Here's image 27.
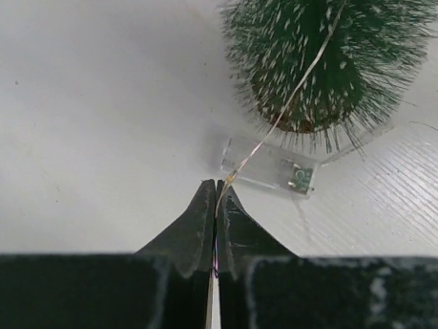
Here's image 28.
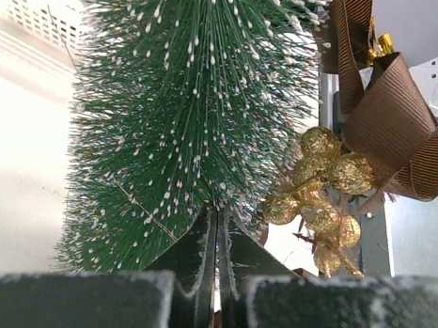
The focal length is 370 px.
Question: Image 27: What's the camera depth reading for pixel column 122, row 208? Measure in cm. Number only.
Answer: 31.2

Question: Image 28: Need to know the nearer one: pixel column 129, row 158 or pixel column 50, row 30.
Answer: pixel column 129, row 158

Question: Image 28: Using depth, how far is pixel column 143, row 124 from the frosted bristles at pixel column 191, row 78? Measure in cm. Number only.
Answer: 2.9

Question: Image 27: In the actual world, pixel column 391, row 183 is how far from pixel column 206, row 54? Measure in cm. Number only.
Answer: 19.3

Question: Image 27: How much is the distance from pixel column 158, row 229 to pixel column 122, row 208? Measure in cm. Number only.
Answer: 3.5

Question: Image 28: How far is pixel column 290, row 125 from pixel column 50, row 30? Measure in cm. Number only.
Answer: 37.8

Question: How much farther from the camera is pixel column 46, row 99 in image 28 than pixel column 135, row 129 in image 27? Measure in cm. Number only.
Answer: 9.3

